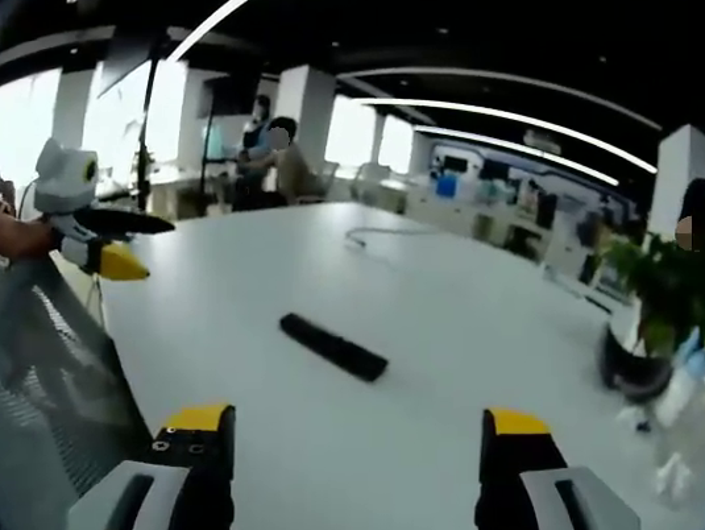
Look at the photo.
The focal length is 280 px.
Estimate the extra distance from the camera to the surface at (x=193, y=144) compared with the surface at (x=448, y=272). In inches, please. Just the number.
92.3
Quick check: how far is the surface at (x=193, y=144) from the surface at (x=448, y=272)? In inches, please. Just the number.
145.0
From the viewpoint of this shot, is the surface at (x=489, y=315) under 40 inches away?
yes
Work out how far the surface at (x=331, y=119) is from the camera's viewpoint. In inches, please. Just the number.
147.9
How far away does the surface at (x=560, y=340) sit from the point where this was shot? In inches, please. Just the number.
16.1
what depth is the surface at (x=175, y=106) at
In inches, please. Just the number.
102.5
